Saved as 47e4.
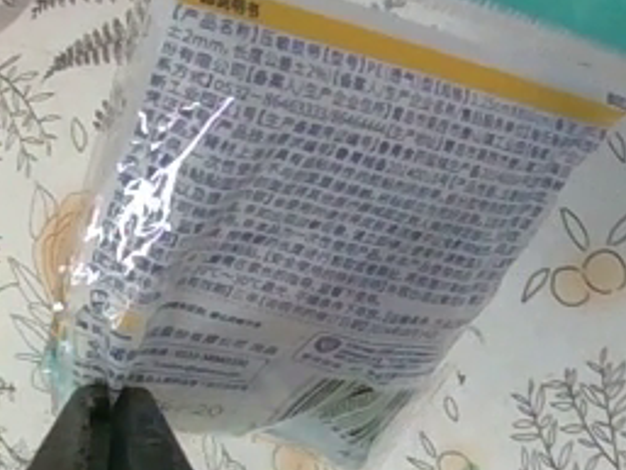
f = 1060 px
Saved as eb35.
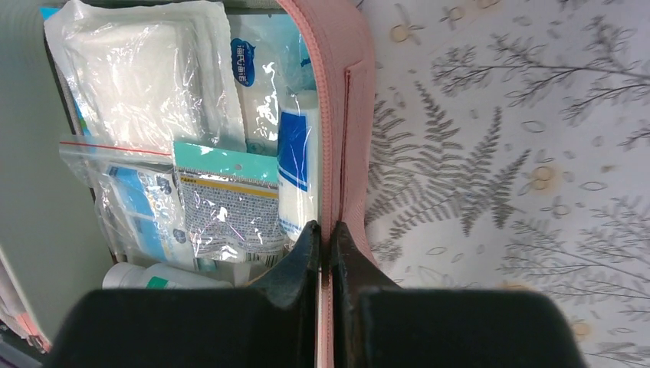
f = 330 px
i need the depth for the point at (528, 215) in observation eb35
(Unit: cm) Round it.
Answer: About 19 centimetres
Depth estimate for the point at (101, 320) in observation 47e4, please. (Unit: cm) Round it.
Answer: About 13 centimetres
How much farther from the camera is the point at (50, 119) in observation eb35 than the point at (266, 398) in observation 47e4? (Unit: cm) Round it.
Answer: 6 centimetres
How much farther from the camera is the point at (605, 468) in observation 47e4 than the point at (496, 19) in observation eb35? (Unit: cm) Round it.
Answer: 10 centimetres
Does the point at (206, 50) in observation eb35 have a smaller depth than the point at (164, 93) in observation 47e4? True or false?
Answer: False
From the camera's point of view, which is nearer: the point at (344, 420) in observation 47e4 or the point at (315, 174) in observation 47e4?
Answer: The point at (315, 174) in observation 47e4
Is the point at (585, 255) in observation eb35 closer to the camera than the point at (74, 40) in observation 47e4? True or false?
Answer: True
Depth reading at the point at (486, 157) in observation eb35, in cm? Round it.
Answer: About 18 centimetres
